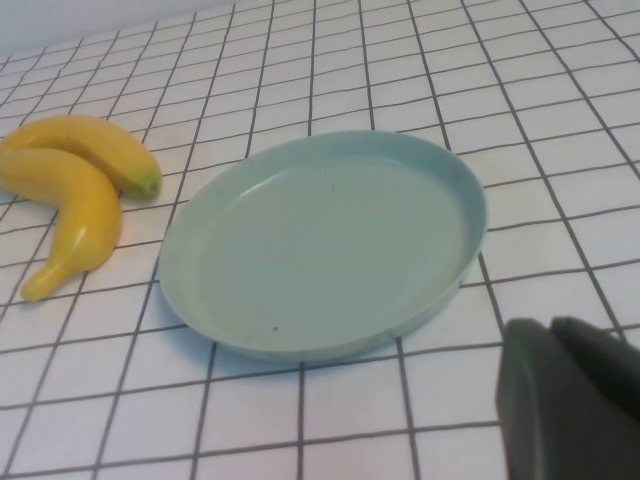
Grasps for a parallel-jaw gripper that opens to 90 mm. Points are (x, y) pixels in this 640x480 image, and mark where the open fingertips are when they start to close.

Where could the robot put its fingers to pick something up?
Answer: [[365, 257], [490, 320]]

